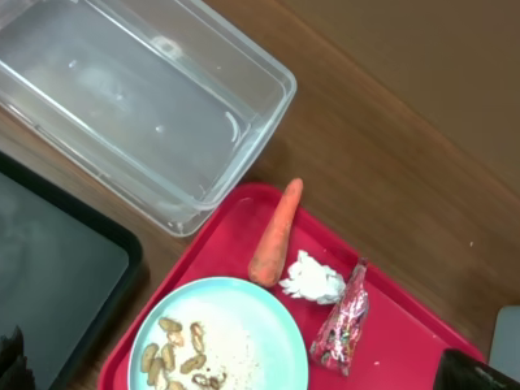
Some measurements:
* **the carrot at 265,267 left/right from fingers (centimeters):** right 3.4
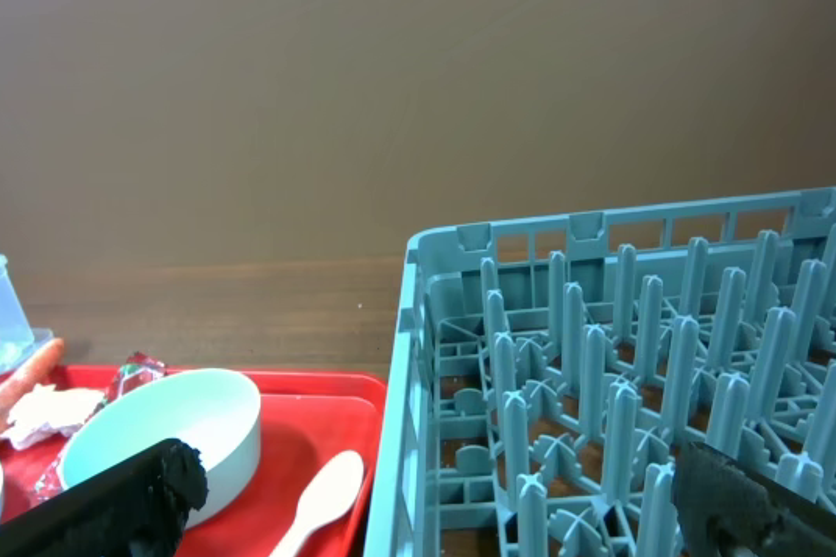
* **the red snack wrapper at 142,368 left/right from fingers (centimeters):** left 24.8
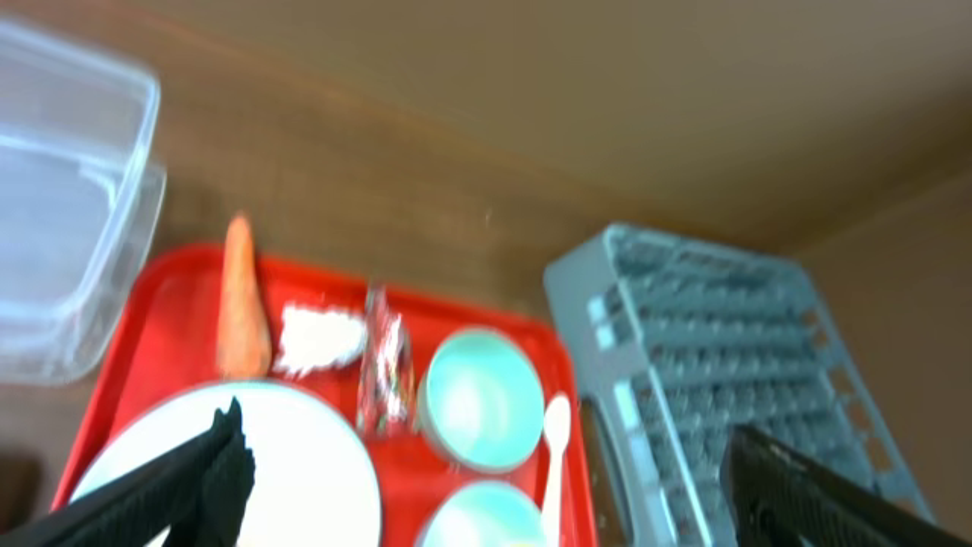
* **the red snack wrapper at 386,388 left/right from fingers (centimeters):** left 8.6
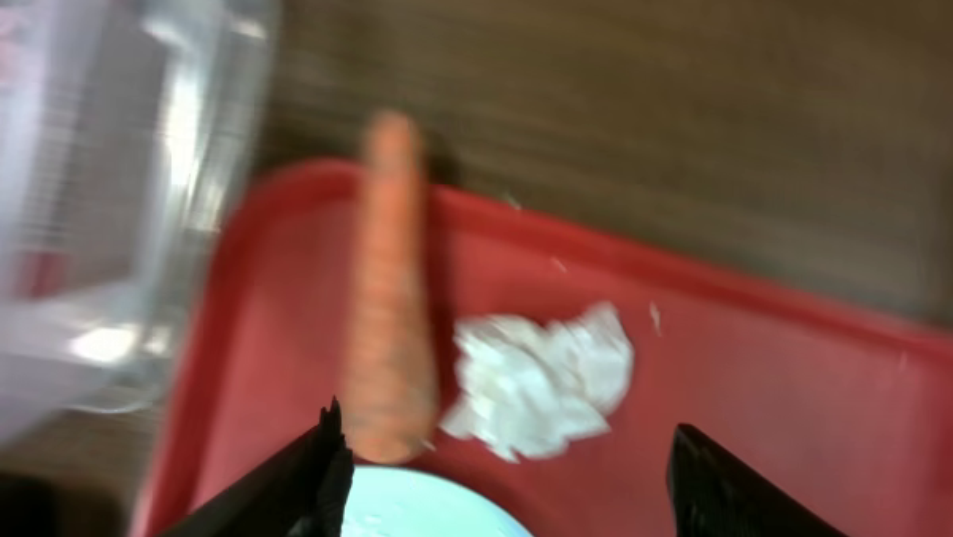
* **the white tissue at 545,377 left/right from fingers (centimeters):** right 1.5
